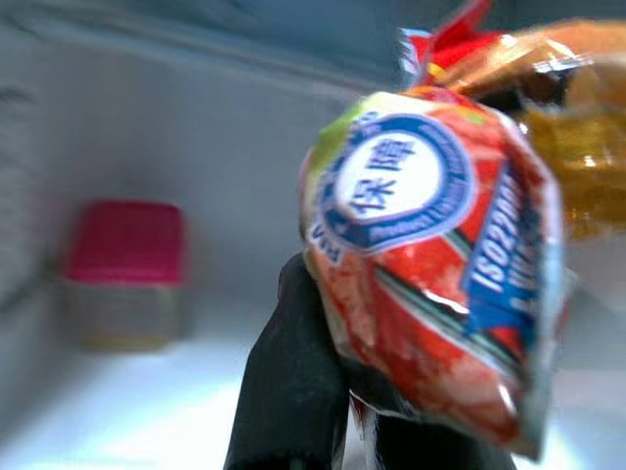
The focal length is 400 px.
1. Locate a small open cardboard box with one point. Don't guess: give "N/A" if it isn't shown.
N/A
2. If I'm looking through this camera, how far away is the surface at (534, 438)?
0.056 m.
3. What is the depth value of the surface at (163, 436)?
0.219 m.
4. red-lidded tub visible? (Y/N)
Y.
